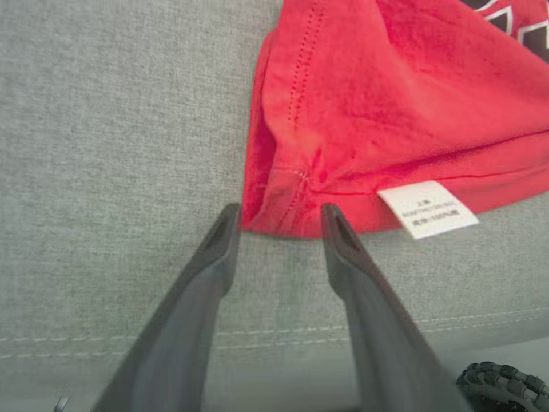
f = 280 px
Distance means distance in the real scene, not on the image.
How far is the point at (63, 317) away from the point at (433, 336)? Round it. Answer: 16 centimetres.
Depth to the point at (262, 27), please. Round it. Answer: 13 centimetres.
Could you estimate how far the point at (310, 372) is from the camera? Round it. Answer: 12 centimetres.
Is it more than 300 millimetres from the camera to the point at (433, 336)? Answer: No.
